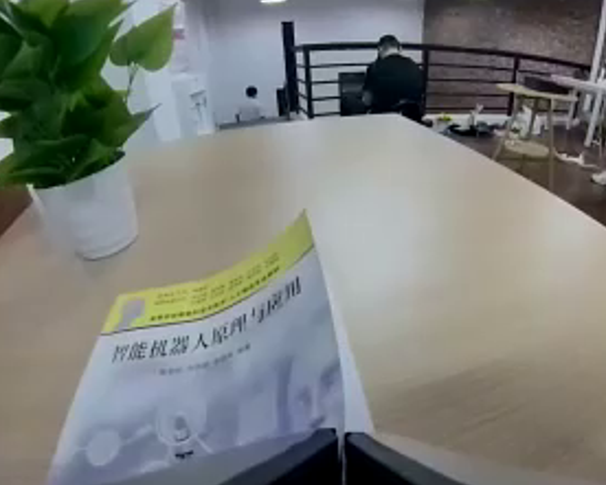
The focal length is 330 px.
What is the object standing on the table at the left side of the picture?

It is a leafy potted plant.

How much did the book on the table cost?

The price of the book cannot be determined from the photo.

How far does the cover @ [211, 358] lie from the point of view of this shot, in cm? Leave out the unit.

20.1

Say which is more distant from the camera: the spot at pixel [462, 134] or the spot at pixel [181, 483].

spot at pixel [462, 134]

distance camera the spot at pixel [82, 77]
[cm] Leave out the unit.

26.0

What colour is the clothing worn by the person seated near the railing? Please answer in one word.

Black

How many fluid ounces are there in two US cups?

There are 16 US fluid ounces in two US cups.

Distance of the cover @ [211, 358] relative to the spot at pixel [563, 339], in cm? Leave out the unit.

25.1

